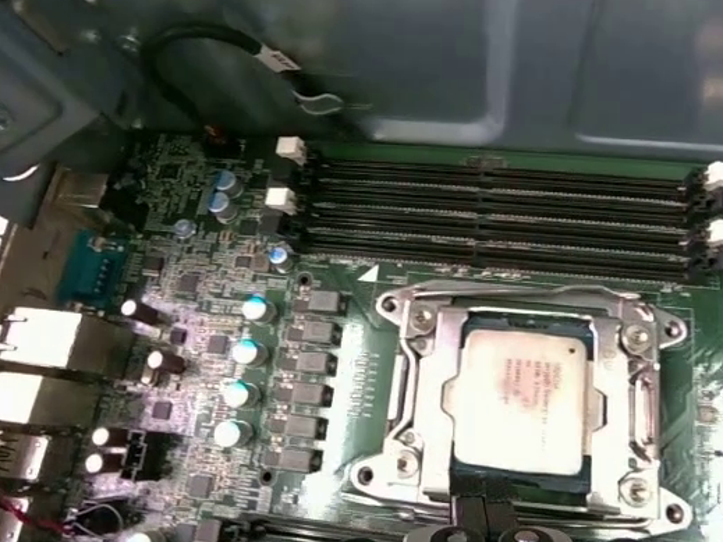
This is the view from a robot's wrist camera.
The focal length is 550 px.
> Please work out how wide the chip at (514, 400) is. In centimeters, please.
The width of the chip at (514, 400) is 4.3 centimeters.
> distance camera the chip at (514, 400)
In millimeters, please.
From the viewpoint of this photo, the chip at (514, 400) is 171 millimeters away.
